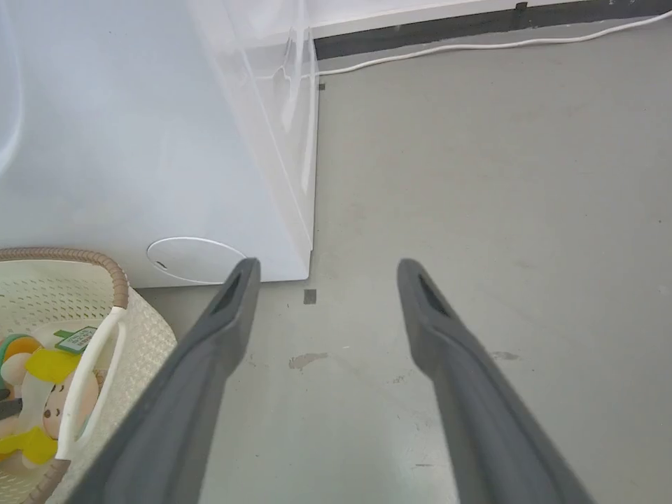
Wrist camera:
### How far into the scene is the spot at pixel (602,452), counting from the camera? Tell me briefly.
In this image, the depth of the spot at pixel (602,452) is roughly 328 mm.

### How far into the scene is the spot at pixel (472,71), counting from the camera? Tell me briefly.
In this image, the depth of the spot at pixel (472,71) is roughly 623 mm.

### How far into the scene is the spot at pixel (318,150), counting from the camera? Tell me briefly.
In this image, the depth of the spot at pixel (318,150) is roughly 582 mm.

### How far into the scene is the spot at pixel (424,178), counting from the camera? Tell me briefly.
In this image, the depth of the spot at pixel (424,178) is roughly 522 mm.

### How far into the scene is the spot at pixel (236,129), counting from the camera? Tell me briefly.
In this image, the depth of the spot at pixel (236,129) is roughly 221 mm.

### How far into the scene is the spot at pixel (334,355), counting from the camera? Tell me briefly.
In this image, the depth of the spot at pixel (334,355) is roughly 407 mm.

